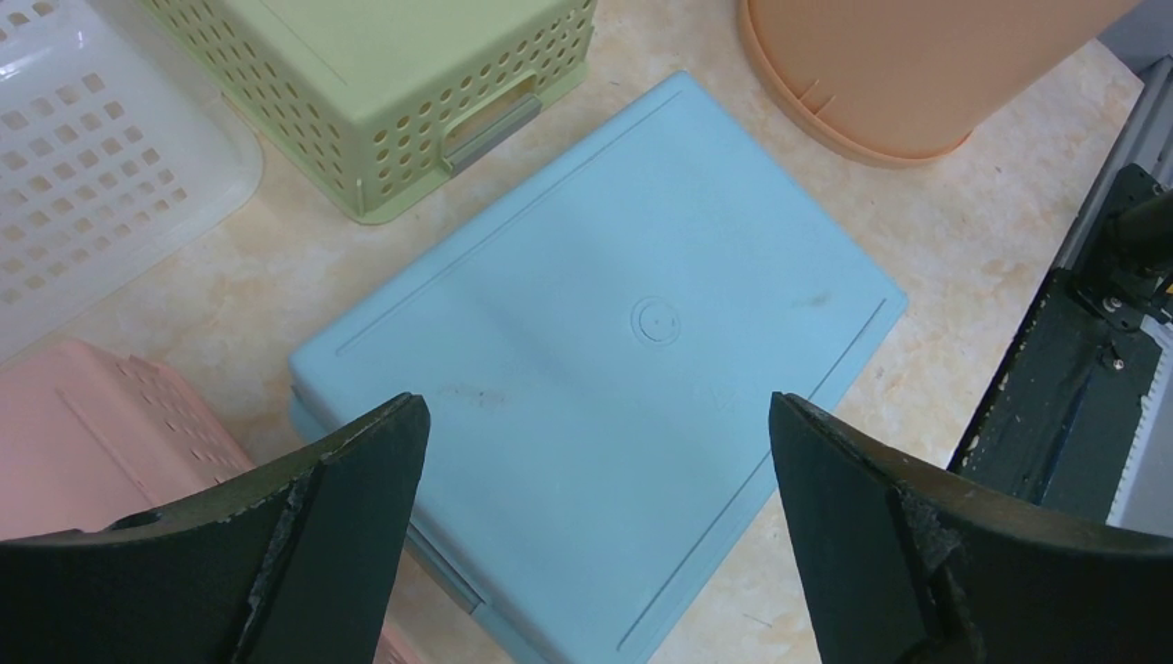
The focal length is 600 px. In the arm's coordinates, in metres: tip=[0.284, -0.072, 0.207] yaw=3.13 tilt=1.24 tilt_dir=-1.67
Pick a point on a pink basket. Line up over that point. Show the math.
Pink basket: pixel (115, 443)
Spot straight below the gripper: (532, 467)
Offset right in the picture ≈ -0.150 m
Offset up in the picture ≈ 0.002 m
Picture right, in the arm's axes = (cos(yaw), sin(yaw)) = (cos(3.13), sin(3.13)) = (-1.000, 0.012)
Picture up, in the arm's axes = (-sin(yaw), cos(yaw)) = (-0.012, -1.000)
Move = offset right × picture right + offset up × picture up = -0.150 × (-1.000, 0.012) + 0.002 × (-0.012, -1.000) = (0.150, -0.004) m
Goal = tip + move = (0.284, -0.072) + (0.150, -0.004) = (0.434, -0.076) m
Distance to move = √(0.150² + (-0.004)²) = 0.150 m
Lined up before the move (within 0.02 m)? 0.150 ≥ 0.02, so no
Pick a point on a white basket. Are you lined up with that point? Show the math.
White basket: pixel (127, 145)
Spot straight below the gripper: (532, 467)
Offset right in the picture ≈ -0.189 m
Offset up in the picture ≈ 0.138 m
Picture right, in the arm's axes = (cos(yaw), sin(yaw)) = (cos(3.13), sin(3.13)) = (-1.000, 0.012)
Picture up, in the arm's axes = (-sin(yaw), cos(yaw)) = (-0.012, -1.000)
Move = offset right × picture right + offset up × picture up = -0.189 × (-1.000, 0.012) + 0.138 × (-0.012, -1.000) = (0.187, -0.140) m
Goal = tip + move = (0.284, -0.072) + (0.187, -0.140) = (0.471, -0.212) m
Distance to move = √(0.187² + (-0.140)²) = 0.234 m
Lined up (within 0.02 m)? 0.234 ≥ 0.02, so no
